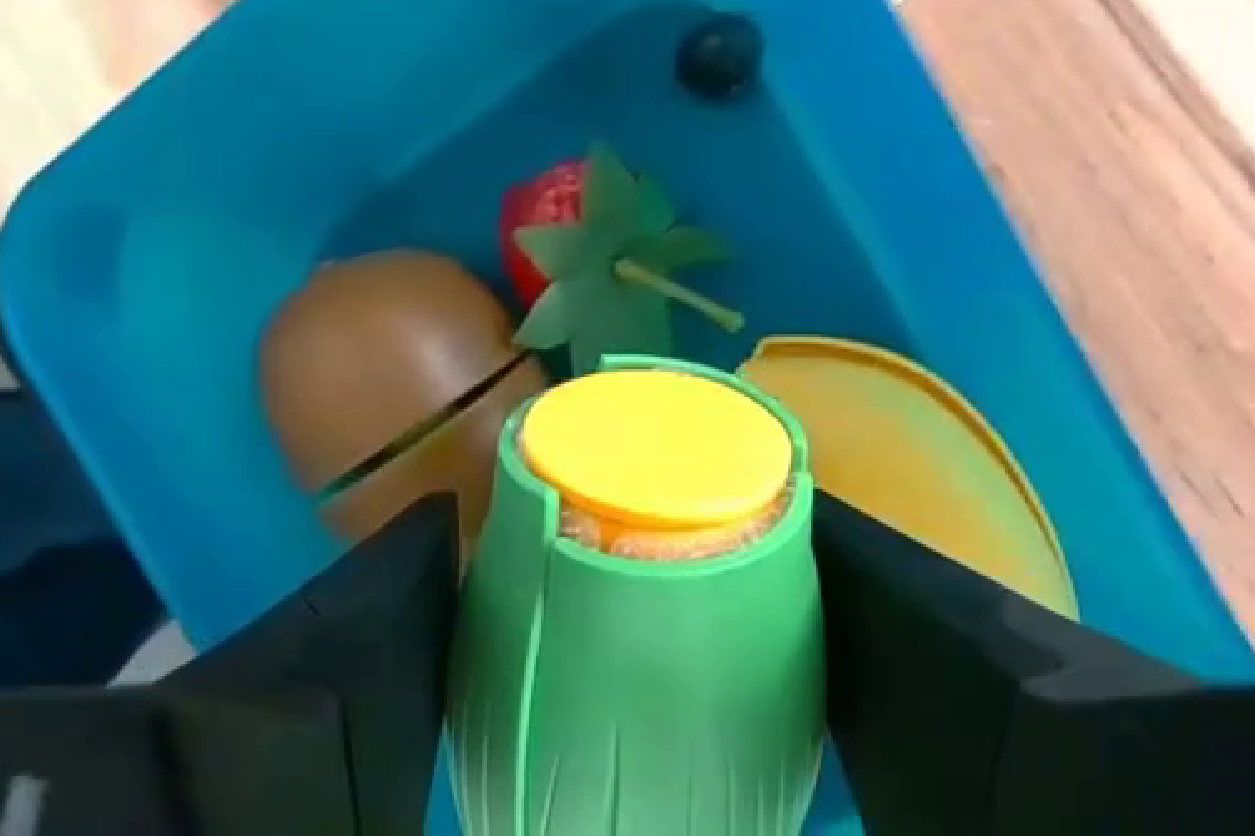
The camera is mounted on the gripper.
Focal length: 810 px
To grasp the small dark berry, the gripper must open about 0.015 metres.
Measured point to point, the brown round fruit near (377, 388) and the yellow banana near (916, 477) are 0.087 metres apart.
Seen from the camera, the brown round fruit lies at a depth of 0.134 metres.
